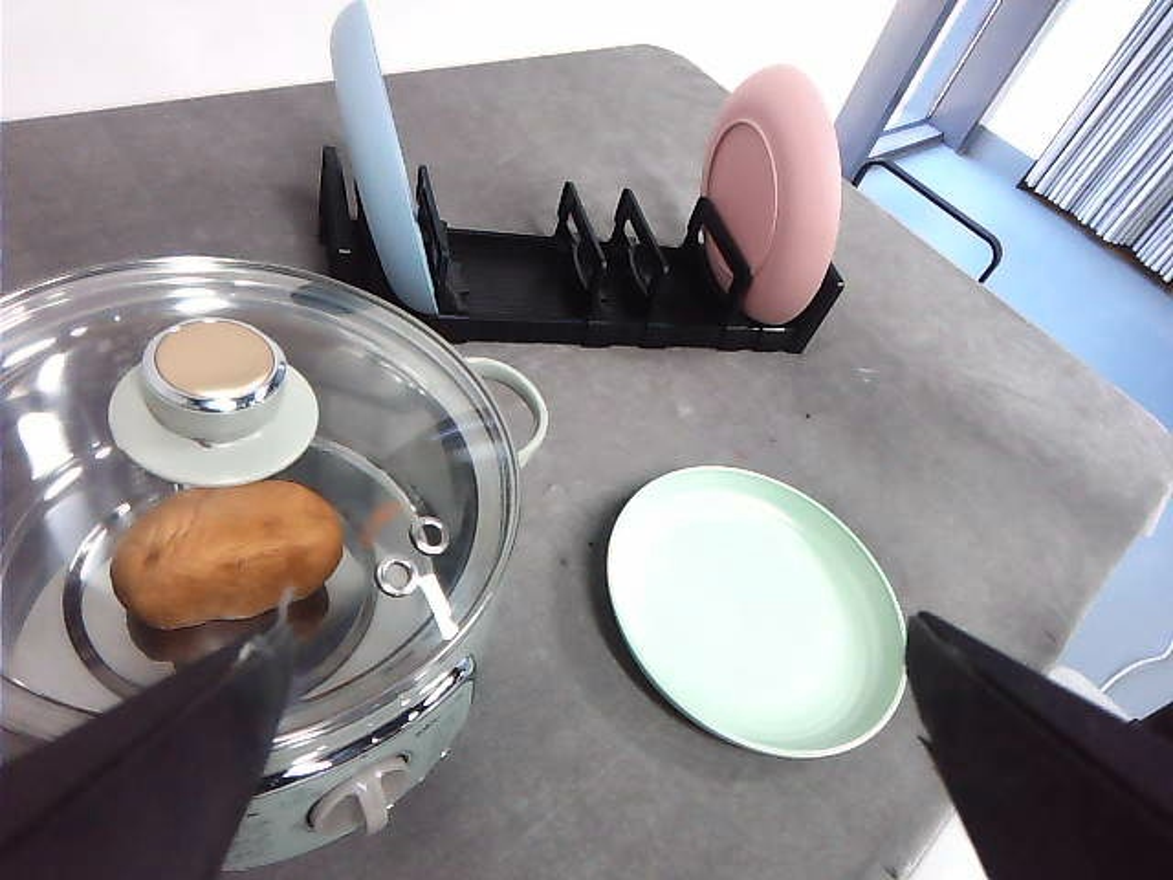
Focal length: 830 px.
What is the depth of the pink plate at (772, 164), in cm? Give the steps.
Physical size ~ 19.2 cm
Edges: (771, 68), (771, 323)
Size in the image = 323 - 68 = 255 px
Distance from the camera = focal length * physical size / size in the image = 830 * 19.2 / 255 = 62.5 cm
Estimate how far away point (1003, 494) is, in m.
0.704
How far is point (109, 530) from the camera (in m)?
0.405
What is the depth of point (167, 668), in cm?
37.6
